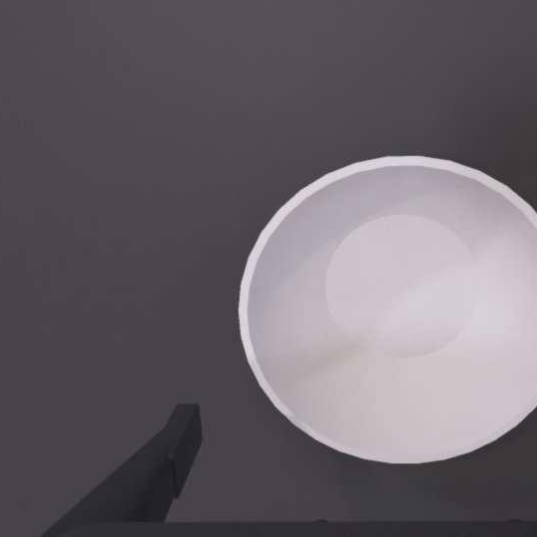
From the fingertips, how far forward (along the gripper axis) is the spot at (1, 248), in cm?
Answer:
About 9.4 centimetres, forward only.
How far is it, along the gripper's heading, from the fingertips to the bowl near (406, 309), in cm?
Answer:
Around 8.3 centimetres forward.
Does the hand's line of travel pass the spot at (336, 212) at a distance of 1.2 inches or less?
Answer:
no
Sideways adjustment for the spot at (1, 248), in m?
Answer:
I'd say 0.158 metres left.
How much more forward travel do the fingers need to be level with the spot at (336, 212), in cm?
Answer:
That'd be 7.3 centimetres.
